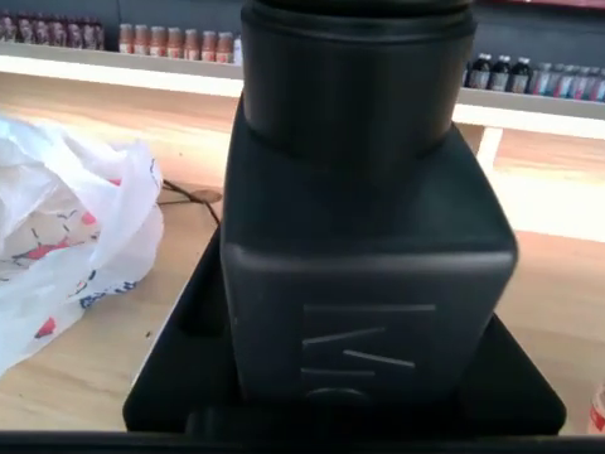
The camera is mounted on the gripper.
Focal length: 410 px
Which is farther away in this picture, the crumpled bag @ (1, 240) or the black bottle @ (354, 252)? Looks like the crumpled bag.
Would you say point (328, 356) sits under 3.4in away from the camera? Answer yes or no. Yes
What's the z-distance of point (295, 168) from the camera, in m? Depth: 0.060m.
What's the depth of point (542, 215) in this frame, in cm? It's 52.3cm away.
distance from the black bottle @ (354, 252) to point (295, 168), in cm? Roughly 1.7cm in a straight line.
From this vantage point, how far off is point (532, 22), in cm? Somewhere near 151.8cm.
